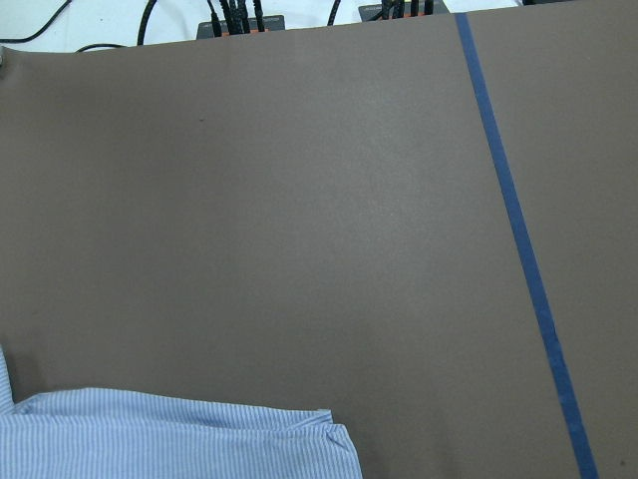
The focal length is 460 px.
<question>How far does the point at (436, 421) lie from the point of view of this shot? Measure in centimetres. Leave out the unit.</question>
<answer>27.1</answer>
<question>In this photo, does the point at (431, 414) lie less than 13 centimeters from the point the shot was taken from?</question>
<answer>No</answer>
<question>The point at (599, 45) and the point at (226, 91): distance? Measure in centimetres. Leave out the unit.</question>
<answer>30.1</answer>
<question>What distance separates the point at (110, 167) from the camera? Measure in centimetres. Leave out the unit.</question>
<answer>33.7</answer>
<question>The point at (226, 91) is how far from the camera? Measure in centimetres. Leave out the unit.</question>
<answer>36.0</answer>
<question>What distance separates the point at (594, 187) from the camera? Measure in centimetres. Leave out the unit.</question>
<answer>32.4</answer>
<question>The point at (431, 414) and the point at (594, 187): distance? Measure in centimetres. Leave out the unit.</question>
<answer>19.7</answer>
